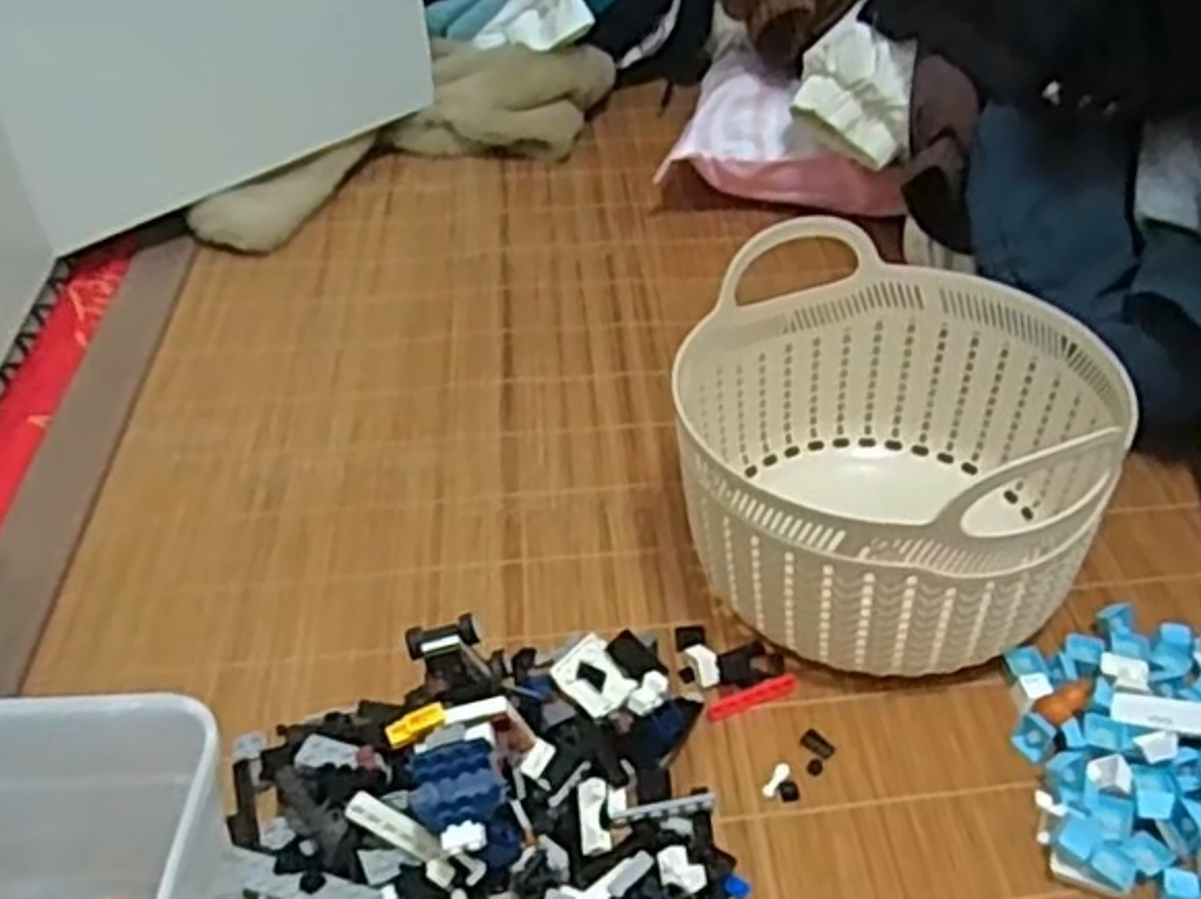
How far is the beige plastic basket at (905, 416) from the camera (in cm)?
61.6
